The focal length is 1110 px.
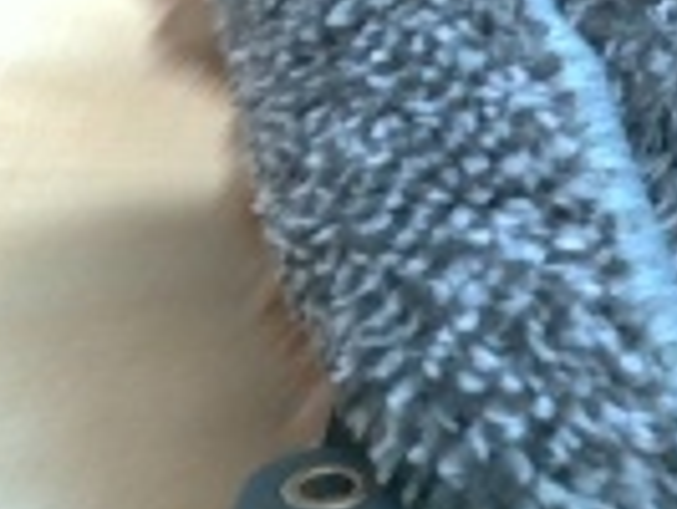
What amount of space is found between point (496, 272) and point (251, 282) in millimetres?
156

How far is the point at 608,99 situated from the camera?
0.291 ft

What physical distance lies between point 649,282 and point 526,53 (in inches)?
0.86

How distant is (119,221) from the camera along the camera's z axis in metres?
0.230

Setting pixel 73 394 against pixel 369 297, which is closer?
pixel 369 297

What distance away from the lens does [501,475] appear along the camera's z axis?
0.072m

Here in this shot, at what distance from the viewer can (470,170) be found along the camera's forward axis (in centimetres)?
8.3

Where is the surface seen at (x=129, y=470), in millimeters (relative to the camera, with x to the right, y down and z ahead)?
(-35, 37, 193)

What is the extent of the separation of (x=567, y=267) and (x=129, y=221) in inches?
6.45

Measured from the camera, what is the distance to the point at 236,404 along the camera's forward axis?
21.0cm

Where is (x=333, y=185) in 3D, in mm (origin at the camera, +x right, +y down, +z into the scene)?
(0, -5, 87)

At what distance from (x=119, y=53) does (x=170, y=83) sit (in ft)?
0.043

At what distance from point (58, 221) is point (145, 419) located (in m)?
0.047

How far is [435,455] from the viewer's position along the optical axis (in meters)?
0.075

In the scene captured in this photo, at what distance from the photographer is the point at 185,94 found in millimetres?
264

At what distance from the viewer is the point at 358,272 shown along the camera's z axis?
83 mm

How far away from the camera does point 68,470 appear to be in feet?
0.620

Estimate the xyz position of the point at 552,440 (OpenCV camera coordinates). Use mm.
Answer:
(14, 12, 72)
